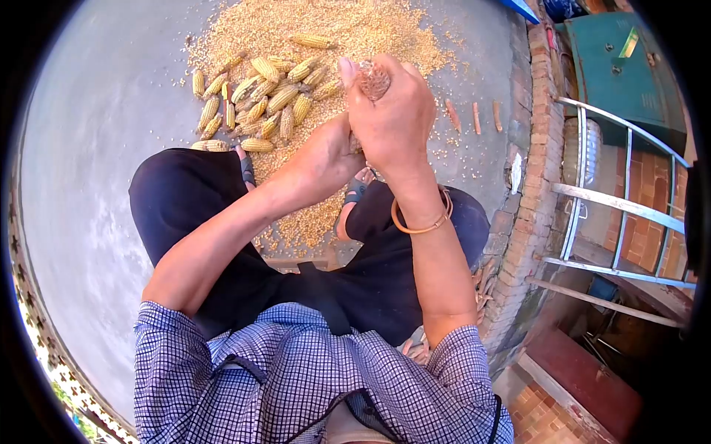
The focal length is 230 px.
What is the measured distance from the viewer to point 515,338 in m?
1.149

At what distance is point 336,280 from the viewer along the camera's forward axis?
403 mm

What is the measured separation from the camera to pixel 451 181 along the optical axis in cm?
82.3

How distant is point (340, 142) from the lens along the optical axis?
21.1 cm

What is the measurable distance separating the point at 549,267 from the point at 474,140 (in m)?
0.918

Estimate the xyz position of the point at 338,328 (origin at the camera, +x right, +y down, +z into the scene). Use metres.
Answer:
(-0.029, 0.172, 0.333)

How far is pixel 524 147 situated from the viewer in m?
0.887

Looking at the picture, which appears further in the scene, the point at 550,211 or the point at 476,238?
the point at 550,211

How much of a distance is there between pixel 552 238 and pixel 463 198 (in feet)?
3.725

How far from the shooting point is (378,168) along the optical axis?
20.7 cm

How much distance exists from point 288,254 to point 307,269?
35.7cm

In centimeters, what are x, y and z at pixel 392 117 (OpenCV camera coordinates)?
(3.1, -8.5, 17.6)

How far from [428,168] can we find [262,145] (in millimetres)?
538

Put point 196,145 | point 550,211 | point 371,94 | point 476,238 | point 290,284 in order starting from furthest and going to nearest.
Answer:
point 550,211, point 196,145, point 290,284, point 476,238, point 371,94

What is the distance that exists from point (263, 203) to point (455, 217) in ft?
0.823

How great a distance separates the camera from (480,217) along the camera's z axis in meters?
0.297

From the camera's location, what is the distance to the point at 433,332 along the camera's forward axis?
0.290m

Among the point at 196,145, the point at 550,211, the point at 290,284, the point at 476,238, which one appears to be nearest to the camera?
the point at 476,238

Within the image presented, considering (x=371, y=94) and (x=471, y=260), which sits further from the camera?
(x=471, y=260)

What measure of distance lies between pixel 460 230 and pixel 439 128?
0.589 m

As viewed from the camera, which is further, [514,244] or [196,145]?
[514,244]

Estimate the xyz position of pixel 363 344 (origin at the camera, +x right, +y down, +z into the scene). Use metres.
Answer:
(0.010, 0.163, 0.268)

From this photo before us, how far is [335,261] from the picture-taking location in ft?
2.199
